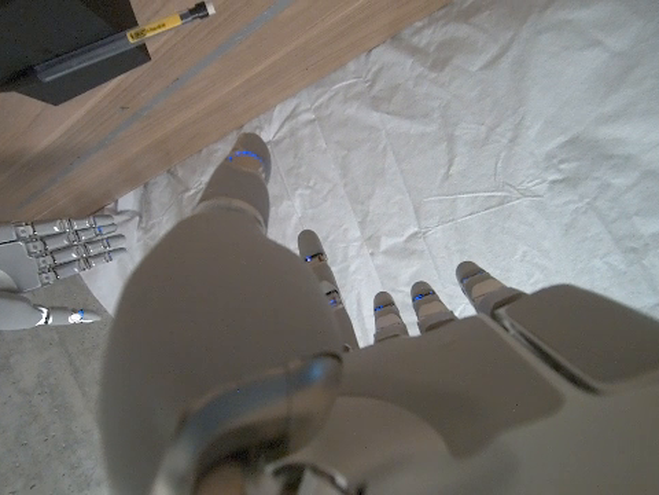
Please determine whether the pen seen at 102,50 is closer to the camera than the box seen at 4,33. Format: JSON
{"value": false}
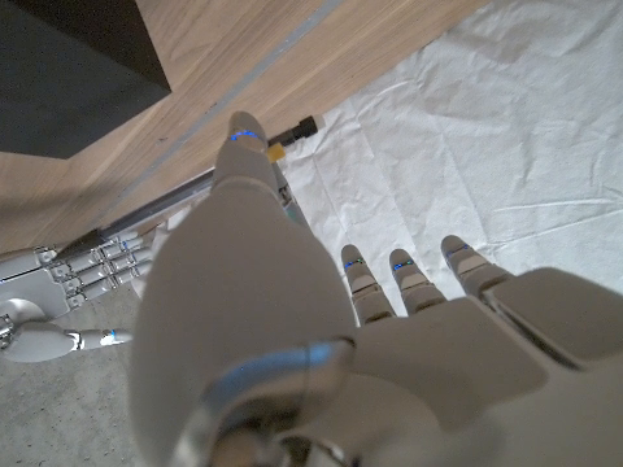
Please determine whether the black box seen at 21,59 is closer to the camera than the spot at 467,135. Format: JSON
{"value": true}
